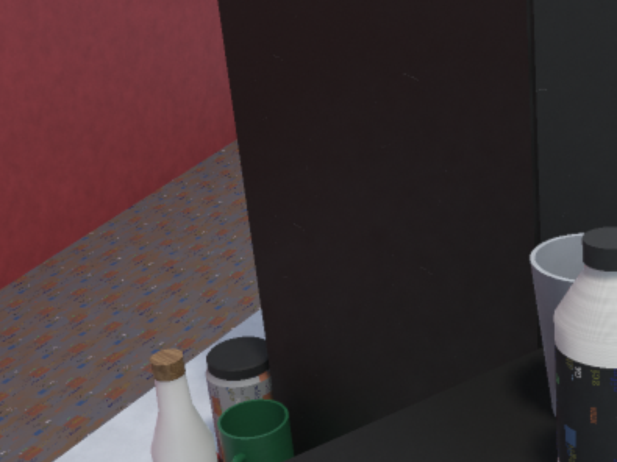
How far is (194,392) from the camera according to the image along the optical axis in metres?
1.283

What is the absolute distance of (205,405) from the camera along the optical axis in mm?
1251

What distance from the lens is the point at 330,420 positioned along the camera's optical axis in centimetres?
97.5

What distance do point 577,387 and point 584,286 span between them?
0.185ft

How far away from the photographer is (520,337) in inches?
28.68

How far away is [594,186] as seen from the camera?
71.6cm

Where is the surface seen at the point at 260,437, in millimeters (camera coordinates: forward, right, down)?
(962, -47, 204)

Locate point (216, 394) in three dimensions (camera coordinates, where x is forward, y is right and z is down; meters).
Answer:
(1.055, -0.099, 0.176)

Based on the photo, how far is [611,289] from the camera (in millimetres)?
507

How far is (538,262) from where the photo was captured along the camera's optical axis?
613 millimetres

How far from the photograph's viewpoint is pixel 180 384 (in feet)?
2.918

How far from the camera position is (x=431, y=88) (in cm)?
71.6

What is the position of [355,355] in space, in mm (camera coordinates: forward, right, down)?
(904, 44, 116)
